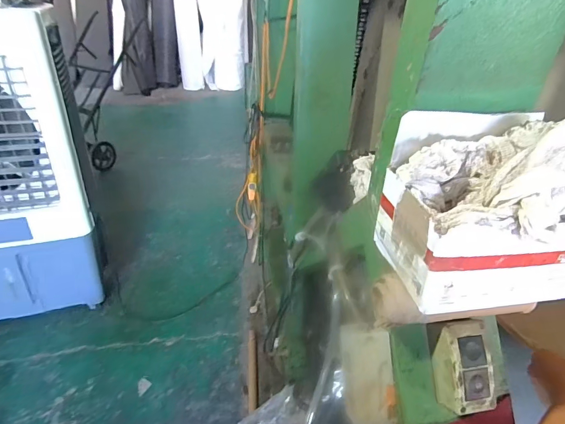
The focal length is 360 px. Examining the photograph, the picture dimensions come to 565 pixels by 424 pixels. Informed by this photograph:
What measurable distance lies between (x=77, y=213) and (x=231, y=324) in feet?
3.387

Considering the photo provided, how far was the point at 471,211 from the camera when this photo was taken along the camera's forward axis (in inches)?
9.64

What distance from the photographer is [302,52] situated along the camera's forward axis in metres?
0.743

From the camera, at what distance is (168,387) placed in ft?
5.798

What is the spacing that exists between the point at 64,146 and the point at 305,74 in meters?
1.263

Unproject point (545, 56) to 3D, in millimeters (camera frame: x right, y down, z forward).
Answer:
(218, -129, 286)

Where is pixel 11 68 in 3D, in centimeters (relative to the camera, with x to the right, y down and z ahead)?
(-95.9, -51.0, 136.0)

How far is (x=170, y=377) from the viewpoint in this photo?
5.904 feet

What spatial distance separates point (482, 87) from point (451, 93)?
2.8 cm

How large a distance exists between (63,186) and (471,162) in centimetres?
176.7

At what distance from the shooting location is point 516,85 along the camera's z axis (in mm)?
296

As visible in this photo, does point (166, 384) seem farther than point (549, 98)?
Yes

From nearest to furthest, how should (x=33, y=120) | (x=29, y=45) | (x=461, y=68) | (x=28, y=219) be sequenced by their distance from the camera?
(x=461, y=68) < (x=29, y=45) < (x=33, y=120) < (x=28, y=219)

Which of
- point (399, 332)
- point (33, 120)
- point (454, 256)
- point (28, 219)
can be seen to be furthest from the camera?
point (28, 219)

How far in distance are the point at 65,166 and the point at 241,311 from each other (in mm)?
1241

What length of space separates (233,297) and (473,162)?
2.139 m

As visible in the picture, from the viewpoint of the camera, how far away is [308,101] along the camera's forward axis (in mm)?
774

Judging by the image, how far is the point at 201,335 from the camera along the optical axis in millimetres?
2031

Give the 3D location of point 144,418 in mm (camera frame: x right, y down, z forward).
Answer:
(-616, 928, 1681)

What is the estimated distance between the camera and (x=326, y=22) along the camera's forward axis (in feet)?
2.390

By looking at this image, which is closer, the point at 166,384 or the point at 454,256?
the point at 454,256

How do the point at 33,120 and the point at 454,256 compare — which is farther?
the point at 33,120

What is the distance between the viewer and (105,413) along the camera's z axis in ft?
5.511
